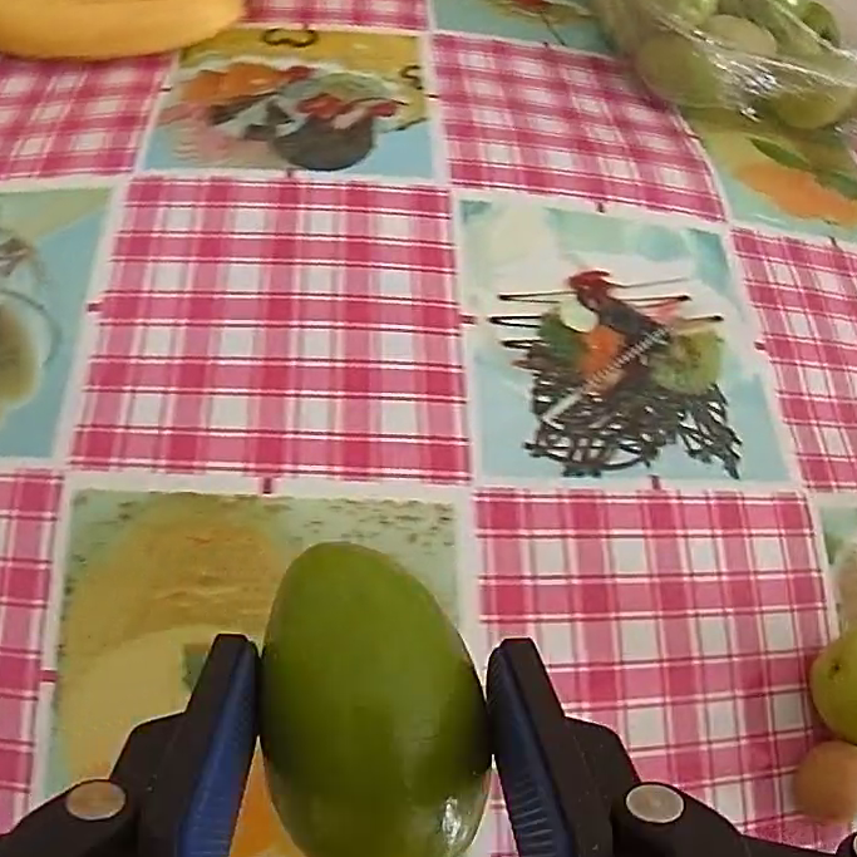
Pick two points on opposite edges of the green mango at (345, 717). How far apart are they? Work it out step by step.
True span ≈ 3.4 cm
Endpoints: (262, 717), (486, 717)
Apparent span = 486 − 262 = 224 px
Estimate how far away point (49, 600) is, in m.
0.209
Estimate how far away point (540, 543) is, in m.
0.231
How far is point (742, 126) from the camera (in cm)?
34.4
